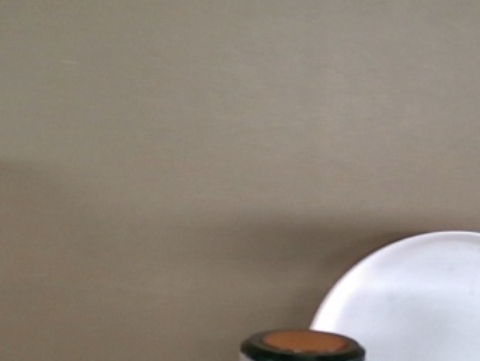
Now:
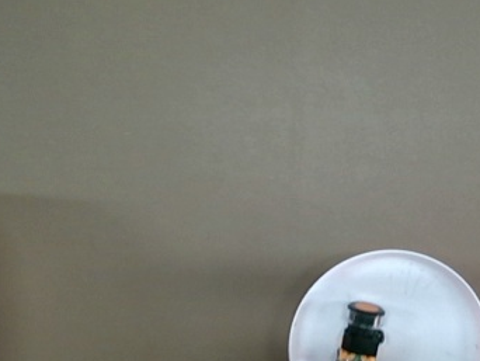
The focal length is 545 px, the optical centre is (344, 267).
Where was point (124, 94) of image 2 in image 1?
[63, 3]
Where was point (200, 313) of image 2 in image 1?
[181, 318]
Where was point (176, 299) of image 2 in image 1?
[147, 299]
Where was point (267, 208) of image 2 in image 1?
[273, 169]
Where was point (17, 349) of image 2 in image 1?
out of view
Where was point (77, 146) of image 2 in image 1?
[2, 81]
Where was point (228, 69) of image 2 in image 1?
out of view
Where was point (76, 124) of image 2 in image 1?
out of view
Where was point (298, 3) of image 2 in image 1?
out of view
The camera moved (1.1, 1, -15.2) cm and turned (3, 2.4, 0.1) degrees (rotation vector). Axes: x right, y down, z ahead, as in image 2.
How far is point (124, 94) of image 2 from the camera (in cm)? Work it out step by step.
Match in image 1: (63, 3)
Lens distortion: small
Corrected for the turn = (63, 3) rotated by (-3, -2.4, -0.1) degrees = (40, 32)
Disparity in x = 40 - 124 = -84 px
Pixels from centre = 40 - 344 = -304 px
Depth = (focal length * move right - pixels from centre * move ahead) / disparity = (545 * 1.1 - (-304) * (-15.2)) / (-84) = (599.5 - 4620.8) / (-84) = -4021.3 / (-84) = 47.9 cm
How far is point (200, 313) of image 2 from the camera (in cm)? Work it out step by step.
Match in image 1: (181, 318)
Lens distortion: small
Corrected for the turn = (181, 318) rotated by (-3, -2.4, -0.1) degrees = (155, 348)
Disparity in x = 155 - 200 = -45 px
Pixels from centre = 155 - 344 = -189 px
Depth = (focal length * move right - pixels from centre * move ahead) / disparity = (545 * 1.1 - (-189) * (-15.2)) / (-45) = (599.5 - 2872.8) / (-45) = -2273.3 / (-45) = 50.5 cm
